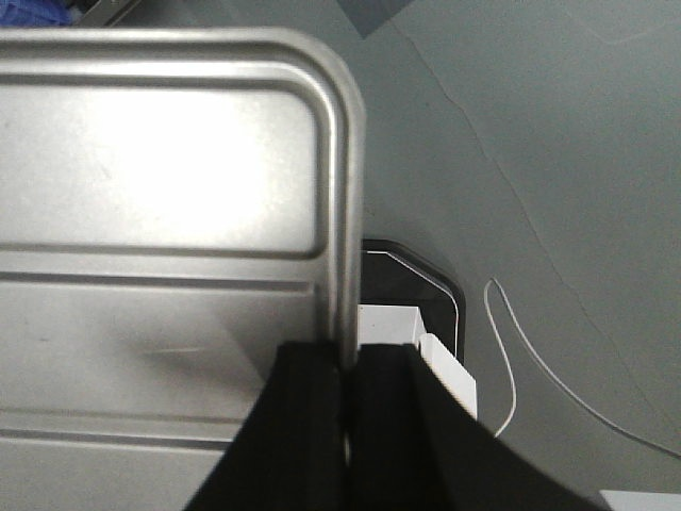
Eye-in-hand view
What's the distance to point (393, 242) from the camera position? Measure in inches. Leave out the unit. -> 45.2
Where along the depth axis is the dark-rimmed plate @ (431, 282), counting from the camera? Measure in inches. Leave out the unit. -> 41.3
please estimate depth for the tray @ (160, 160)
Measure in inches. Leave out the unit. -> 4.5
How do point (204, 38) and point (594, 116) compare, which is closer to the camera? -> point (204, 38)
Quick one: depth of point (429, 86)? Measure in inches. Leave out the unit. -> 35.8
how far away is the dark-rimmed plate @ (431, 282) from the tray @ (160, 160)
Measure in inches. Leave out the unit. -> 38.0
